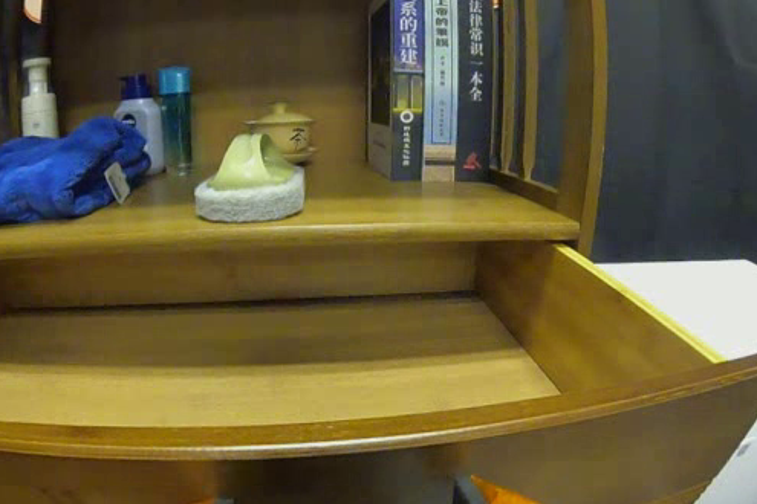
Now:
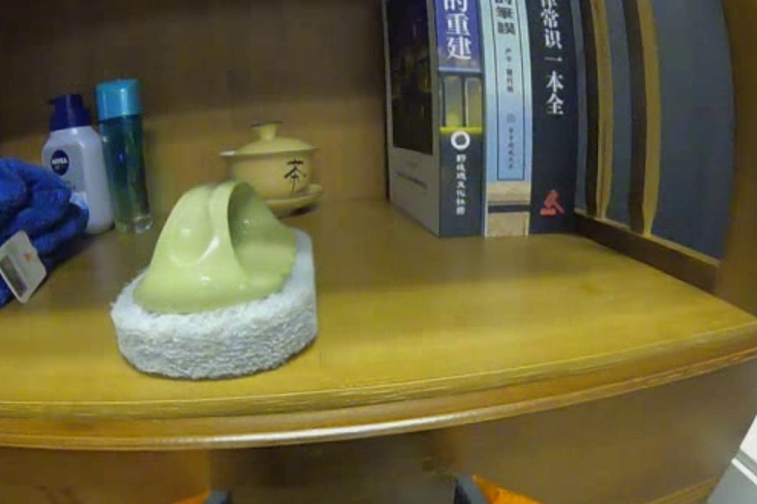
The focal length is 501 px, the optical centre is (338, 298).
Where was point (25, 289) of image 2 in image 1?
[120, 196]
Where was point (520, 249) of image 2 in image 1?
[447, 190]
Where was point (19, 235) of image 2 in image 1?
[116, 165]
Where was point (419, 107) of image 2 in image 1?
[384, 94]
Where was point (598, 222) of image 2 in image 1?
[503, 173]
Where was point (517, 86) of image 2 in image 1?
[447, 81]
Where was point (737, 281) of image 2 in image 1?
[565, 201]
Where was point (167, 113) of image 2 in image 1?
[207, 91]
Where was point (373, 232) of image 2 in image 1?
[350, 177]
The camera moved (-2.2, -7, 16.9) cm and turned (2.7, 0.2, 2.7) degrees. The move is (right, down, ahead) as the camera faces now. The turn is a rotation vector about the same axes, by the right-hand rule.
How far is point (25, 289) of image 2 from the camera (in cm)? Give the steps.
Match in image 1: (120, 196)
Lens distortion: too large to triangulate
Depth ≈ 25.0 cm
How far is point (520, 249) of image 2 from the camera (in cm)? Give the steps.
Match in image 1: (447, 190)
Lens distortion: too large to triangulate
Depth ≈ 29.4 cm
